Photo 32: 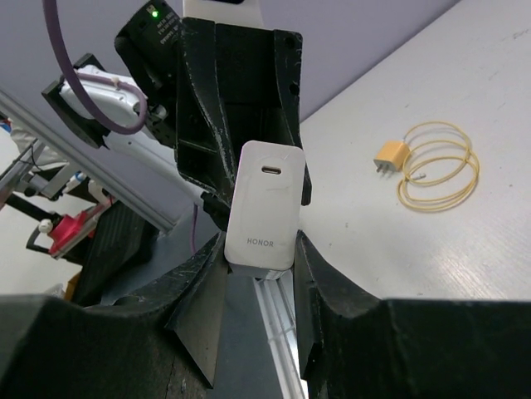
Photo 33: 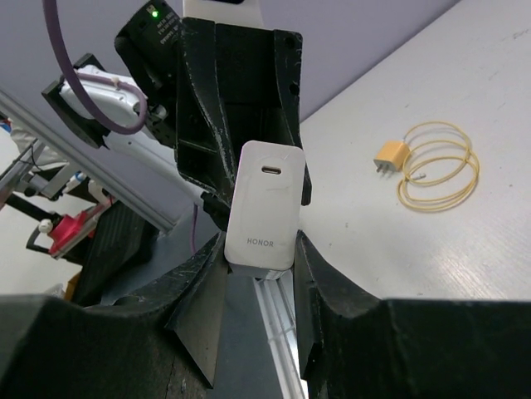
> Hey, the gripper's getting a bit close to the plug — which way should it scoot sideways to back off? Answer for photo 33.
left
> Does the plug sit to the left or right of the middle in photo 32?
right
